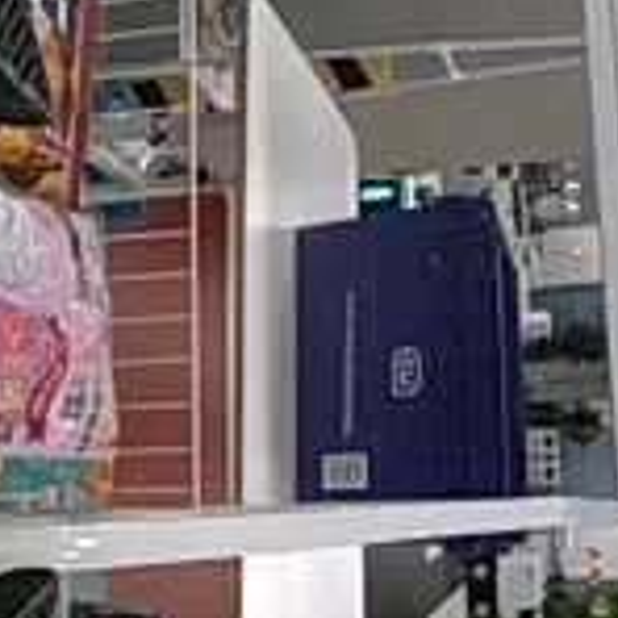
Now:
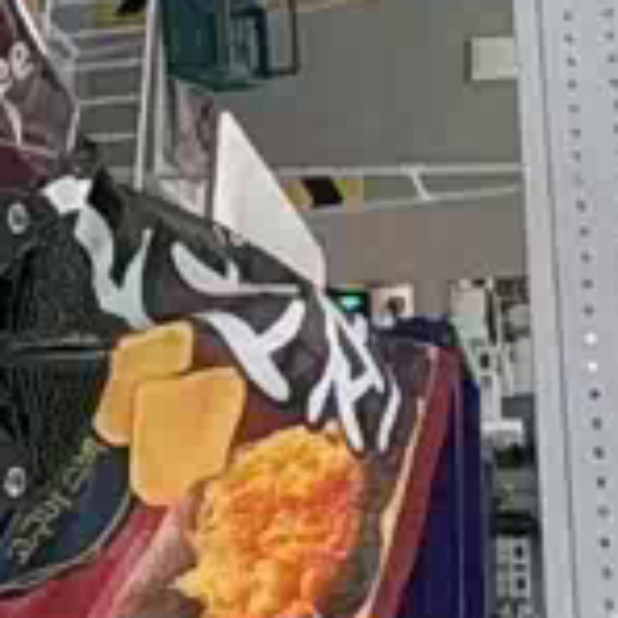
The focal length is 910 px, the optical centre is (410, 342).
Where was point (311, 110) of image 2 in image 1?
out of view
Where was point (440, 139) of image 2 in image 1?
[471, 14]
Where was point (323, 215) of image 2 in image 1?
[353, 98]
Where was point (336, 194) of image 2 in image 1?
[363, 76]
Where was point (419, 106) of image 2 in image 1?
out of view
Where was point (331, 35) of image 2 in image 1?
out of view
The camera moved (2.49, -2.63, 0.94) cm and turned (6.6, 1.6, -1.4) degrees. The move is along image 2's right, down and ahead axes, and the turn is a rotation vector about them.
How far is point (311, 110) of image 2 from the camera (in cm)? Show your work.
Same point in image 1: out of view, so can't triangulate
Depth by eye ≈ 252.1 cm
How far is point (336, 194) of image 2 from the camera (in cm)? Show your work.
Same point in image 1: (363, 76)
Lens distortion: small
With the camera's turn undone = (363, 76) rotated by (-6.6, -1.6, 1.4) degrees = (344, 185)
Parallax in y = 185 - 194 = -9 px, too small to triangulate
Depth by eye ≈ 243.5 cm
